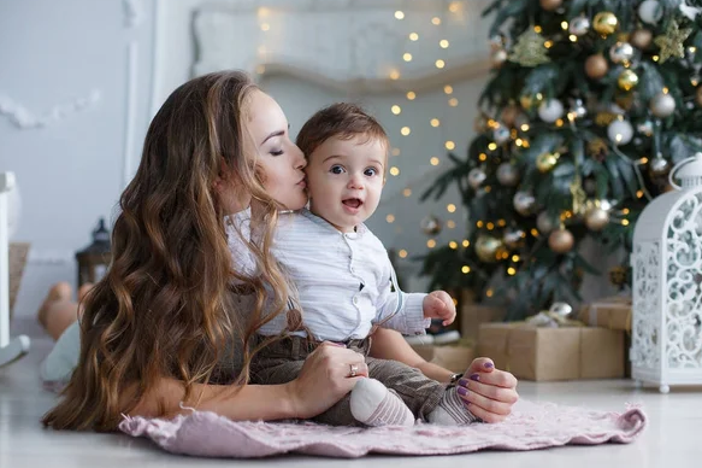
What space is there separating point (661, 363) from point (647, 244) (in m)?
0.29

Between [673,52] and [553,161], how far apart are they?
17.7 inches

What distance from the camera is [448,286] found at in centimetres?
342

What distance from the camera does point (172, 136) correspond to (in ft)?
5.29

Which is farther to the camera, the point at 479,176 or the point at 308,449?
the point at 479,176

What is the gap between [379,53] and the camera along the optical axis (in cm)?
400

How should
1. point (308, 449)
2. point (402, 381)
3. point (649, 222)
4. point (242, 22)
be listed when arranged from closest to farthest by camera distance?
1. point (308, 449)
2. point (402, 381)
3. point (649, 222)
4. point (242, 22)

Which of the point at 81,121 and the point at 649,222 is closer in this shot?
the point at 649,222

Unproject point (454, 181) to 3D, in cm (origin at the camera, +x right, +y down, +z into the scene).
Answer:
(40, -20, 402)

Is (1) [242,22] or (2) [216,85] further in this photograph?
(1) [242,22]

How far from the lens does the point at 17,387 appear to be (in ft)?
7.91

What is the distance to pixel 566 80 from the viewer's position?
3.03 meters

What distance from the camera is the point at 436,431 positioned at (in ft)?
4.92

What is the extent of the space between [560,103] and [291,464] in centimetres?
199

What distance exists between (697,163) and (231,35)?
2.20 meters

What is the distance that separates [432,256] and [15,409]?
5.88 feet

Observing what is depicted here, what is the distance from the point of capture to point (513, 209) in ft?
10.7

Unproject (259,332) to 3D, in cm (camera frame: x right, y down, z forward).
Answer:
(-15, 16, 168)

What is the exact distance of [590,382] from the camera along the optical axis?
267 centimetres

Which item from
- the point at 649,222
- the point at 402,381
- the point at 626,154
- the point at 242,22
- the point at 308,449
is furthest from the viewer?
the point at 242,22

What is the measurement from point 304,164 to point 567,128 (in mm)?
1524

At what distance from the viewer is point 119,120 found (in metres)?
4.25

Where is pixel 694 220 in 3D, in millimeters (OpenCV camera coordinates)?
(801, -32, 2417)
